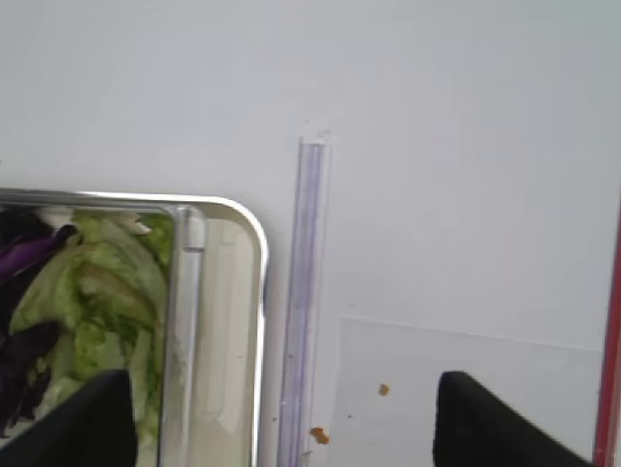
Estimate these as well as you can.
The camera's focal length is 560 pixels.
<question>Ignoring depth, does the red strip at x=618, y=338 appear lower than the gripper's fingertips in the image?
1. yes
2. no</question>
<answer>2.</answer>
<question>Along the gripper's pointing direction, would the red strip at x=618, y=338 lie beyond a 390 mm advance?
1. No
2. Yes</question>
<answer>1.</answer>
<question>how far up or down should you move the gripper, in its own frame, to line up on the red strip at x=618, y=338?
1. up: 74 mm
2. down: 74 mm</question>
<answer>2.</answer>
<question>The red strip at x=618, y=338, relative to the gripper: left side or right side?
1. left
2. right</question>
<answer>2.</answer>
